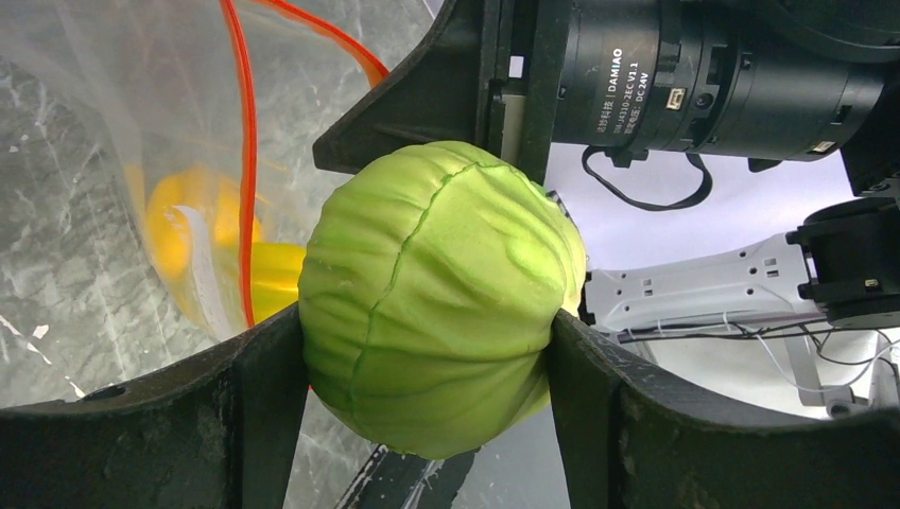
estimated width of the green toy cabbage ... 0.068 m
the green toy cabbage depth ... 0.112 m
